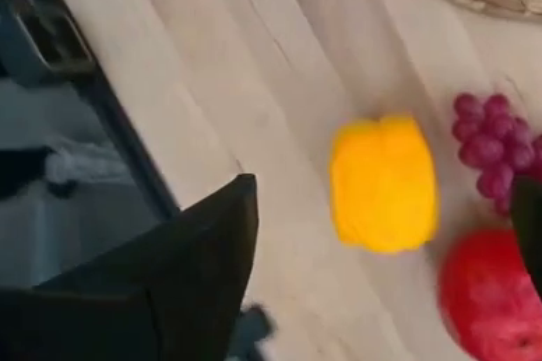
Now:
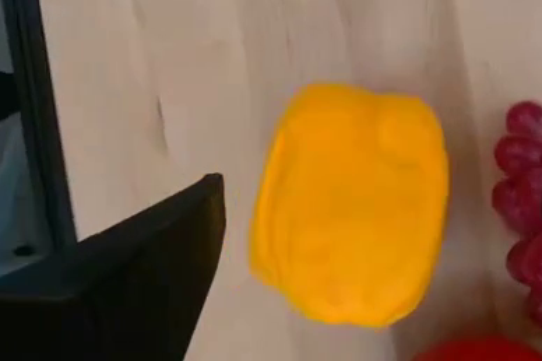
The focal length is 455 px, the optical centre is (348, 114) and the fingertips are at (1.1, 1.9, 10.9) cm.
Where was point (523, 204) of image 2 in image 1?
[475, 155]
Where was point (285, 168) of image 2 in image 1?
[343, 179]
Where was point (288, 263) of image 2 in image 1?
[362, 229]
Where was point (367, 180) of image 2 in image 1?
[390, 172]
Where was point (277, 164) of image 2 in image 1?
[337, 178]
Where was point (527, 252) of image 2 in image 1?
[484, 180]
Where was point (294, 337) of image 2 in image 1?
[364, 264]
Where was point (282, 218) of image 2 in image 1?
[351, 207]
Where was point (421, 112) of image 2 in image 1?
[408, 126]
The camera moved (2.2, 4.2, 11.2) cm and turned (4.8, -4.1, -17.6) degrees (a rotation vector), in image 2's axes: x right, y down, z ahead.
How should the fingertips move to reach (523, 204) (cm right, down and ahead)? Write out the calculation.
In image 1: (475, 155)
Lens distortion: small
Without the rotation = (475, 155) rotated by (-4.8, 4.1, 17.6) degrees = (487, 238)
Parallax in x = 487 - 523 = -36 px
Pixels from centre = 487 - 348 = 139 px
Depth = (focal length × move right - pixels from centre × move ahead) / parallax = (455 × 2.2 - 139 × 11.2) / (-36) = (1001 - 1556.8) / (-36) = -555.8 / (-36) = 15.4 cm
Right of the camera = (x - centre x) × depth / focal length = (523 - 348) × 15.4 / 455 = 5.9 cm
Down from the camera = (y - centre y) × depth / focal length = (204 - 114) × 15.4 / 455 = 3.0 cm
Offset = (right, down, depth) - fingertips = (5.9, 3.0, 15.4) - (1.1, 1.9, 10.9) = (4.8, 1.1, 4.5) cm
If I closed now, would that point be between the fingertips? no
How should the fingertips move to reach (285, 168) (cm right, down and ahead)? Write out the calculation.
In image 1: (343, 179)
Lens distortion: small
Without the rotation = (343, 179) rotated by (-4.8, 4.1, 17.6) degrees = (350, 218)
Parallax in x = 350 - 285 = 65 px
Pixels from centre = 350 - 348 = 2 px
Depth = (focal length × move right - pixels from centre × move ahead) / parallax = (455 × 2.2 - 2 × 11.2) / 65 = (1001 - 22.4) / 65 = 978.6 / 65 = 15.1 cm
Right of the camera = (x - centre x) × depth / focal length = (285 - 348) × 15.1 / 455 = -2.1 cm
Down from the camera = (y - centre y) × depth / focal length = (168 - 114) × 15.1 / 455 = 1.8 cm
Offset = (right, down, depth) - fingertips = (-2.1, 1.8, 15.1) - (1.1, 1.9, 10.9) = (-3.2, -0.1, 4.2) cm
If I closed now, would that point be between the fingertips? no
